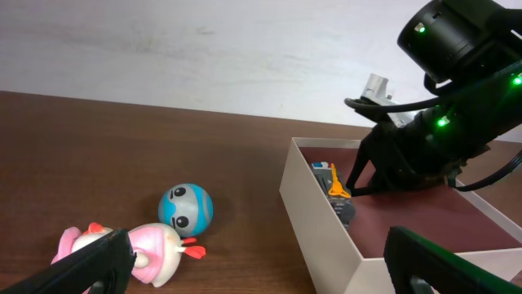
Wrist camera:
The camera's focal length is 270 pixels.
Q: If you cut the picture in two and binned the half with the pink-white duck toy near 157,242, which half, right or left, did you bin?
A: left
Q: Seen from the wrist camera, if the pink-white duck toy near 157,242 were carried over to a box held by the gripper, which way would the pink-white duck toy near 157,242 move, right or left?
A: right
